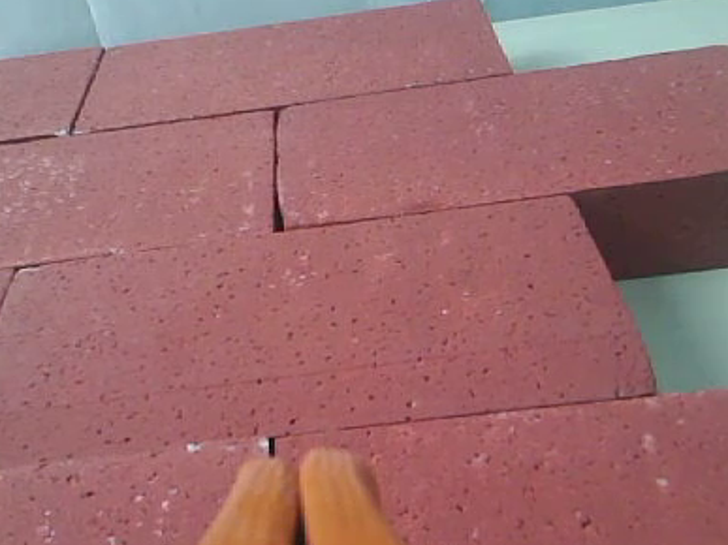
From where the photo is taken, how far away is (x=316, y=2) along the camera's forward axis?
67.2 cm

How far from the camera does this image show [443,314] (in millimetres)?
339

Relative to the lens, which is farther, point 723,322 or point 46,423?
point 723,322

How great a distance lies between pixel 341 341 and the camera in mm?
334

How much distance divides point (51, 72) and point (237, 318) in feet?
0.946

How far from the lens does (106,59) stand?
568 mm

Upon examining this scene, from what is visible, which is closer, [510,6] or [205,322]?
[205,322]

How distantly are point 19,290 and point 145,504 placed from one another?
141 millimetres

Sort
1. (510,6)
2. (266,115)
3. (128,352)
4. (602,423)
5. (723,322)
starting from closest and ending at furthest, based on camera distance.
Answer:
(602,423), (128,352), (723,322), (266,115), (510,6)

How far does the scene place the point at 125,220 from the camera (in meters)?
0.415

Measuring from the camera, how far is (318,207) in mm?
406

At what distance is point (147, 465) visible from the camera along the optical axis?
11.48 inches

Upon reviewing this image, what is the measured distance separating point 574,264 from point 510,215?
41mm

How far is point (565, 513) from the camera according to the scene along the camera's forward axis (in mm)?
265

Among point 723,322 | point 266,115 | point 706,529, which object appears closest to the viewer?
point 706,529

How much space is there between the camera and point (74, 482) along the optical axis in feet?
0.950

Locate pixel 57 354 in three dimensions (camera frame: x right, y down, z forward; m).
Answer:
(-0.116, 0.031, 0.344)

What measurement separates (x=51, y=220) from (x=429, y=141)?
18.1 centimetres

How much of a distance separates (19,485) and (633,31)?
50.1 cm

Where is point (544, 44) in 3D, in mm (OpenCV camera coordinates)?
(121, -153, 634)

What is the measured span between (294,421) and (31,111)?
30.4cm

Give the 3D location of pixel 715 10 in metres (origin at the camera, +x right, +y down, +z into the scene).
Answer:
(0.235, -0.176, 0.643)

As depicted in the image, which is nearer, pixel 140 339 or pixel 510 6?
pixel 140 339
